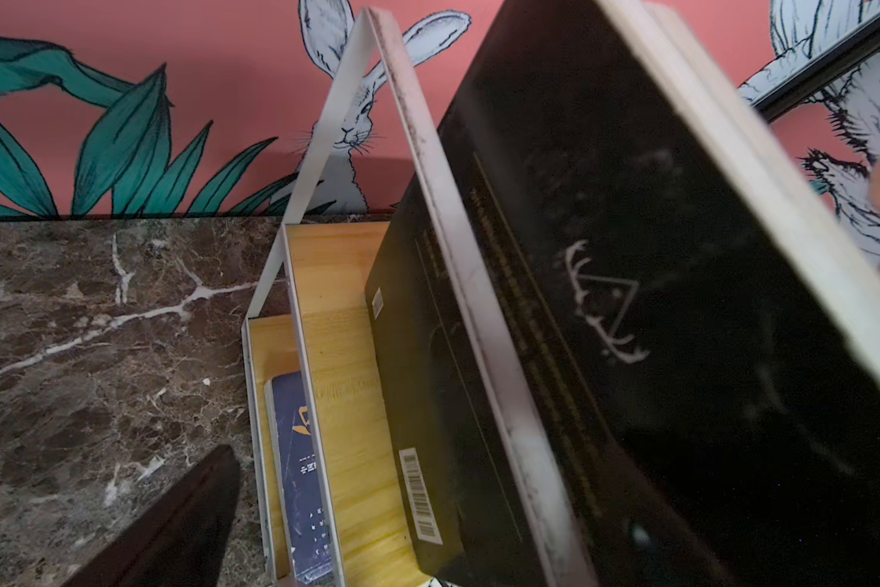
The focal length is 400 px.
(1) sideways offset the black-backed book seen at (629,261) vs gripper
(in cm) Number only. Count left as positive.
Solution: -4.7
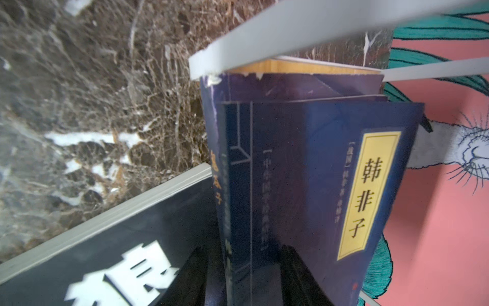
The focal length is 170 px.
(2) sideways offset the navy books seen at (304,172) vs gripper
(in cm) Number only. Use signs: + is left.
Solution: -3.3
